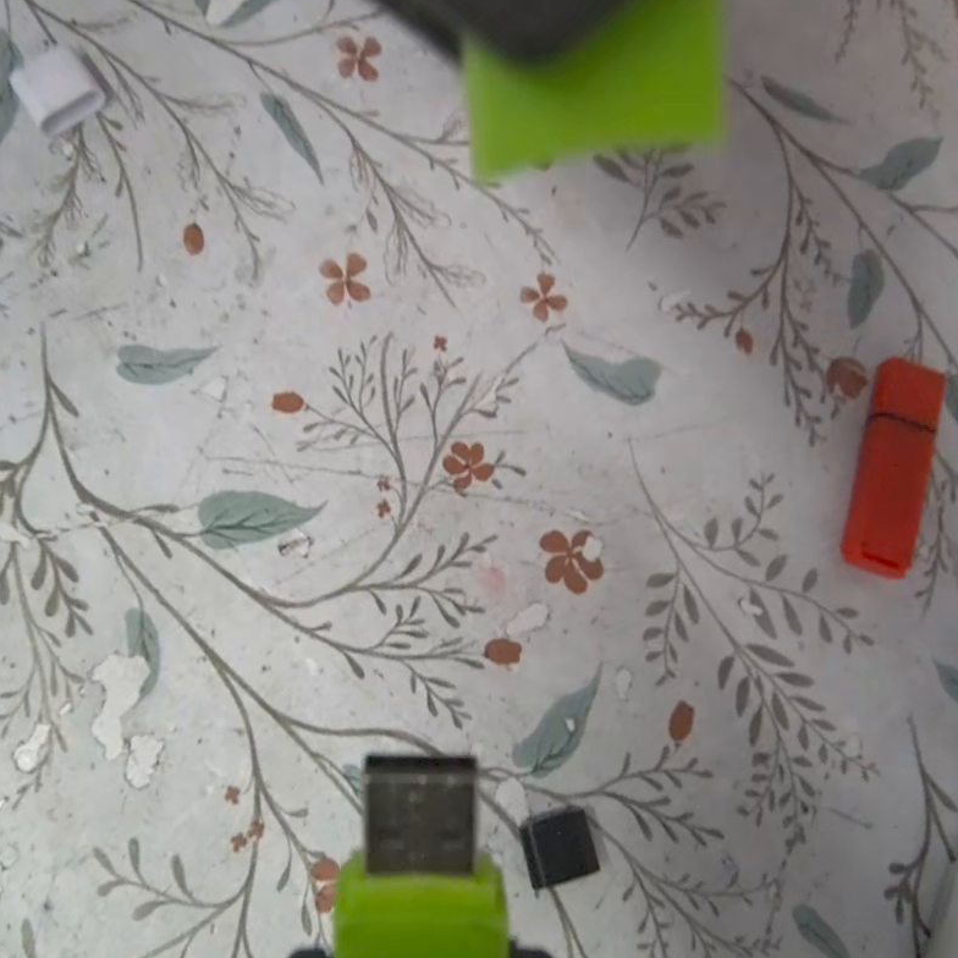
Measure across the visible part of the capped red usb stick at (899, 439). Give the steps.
Physical span ≈ 5.7 cm
Opposite edges: (874, 574), (915, 361)
Span in pixels = √((915 − 874)² + (574 − 361)²) = 217 px
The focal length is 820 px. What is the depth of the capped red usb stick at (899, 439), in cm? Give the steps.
Depth = focal length × physical span ÷ span in pixels = 820 × 5.7 ÷ 217 = 21.5 cm
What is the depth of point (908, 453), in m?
0.222
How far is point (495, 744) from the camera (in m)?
0.209
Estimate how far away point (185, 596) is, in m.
0.208
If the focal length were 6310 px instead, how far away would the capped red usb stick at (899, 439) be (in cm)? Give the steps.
Depth = focal length × physical span ÷ span in pixels = 6310 × 5.7 ÷ 217 = 165.7 cm
